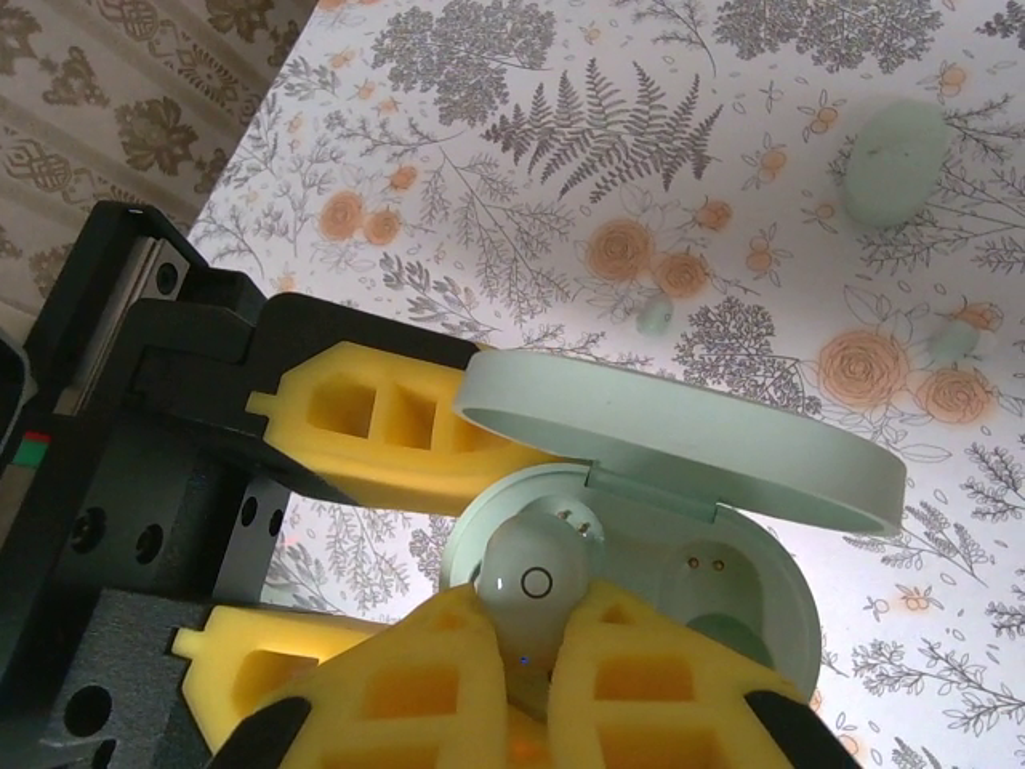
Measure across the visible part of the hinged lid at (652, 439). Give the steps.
Real size ≈ 5.5 cm
Opposite edges: (461, 392), (902, 502)
Size in the image = √((902 − 461)² + (502 − 392)²) = 455 px
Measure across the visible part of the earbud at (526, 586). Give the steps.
Real size ≈ 1.3 cm
Opposite edges: (480, 566), (573, 607)
Size in the image = √((573 − 480)² + (607 − 566)²) = 102 px
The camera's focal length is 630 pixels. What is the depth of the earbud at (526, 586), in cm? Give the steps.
Depth = focal length × real size / size in the image = 630 × 1.3 / 102 = 8.0 cm
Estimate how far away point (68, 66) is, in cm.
47.4
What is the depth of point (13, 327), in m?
0.098
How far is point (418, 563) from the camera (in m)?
0.380
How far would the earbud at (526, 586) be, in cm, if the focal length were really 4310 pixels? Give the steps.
Depth = focal length × real size / size in the image = 4310 × 1.3 / 102 = 54.9 cm
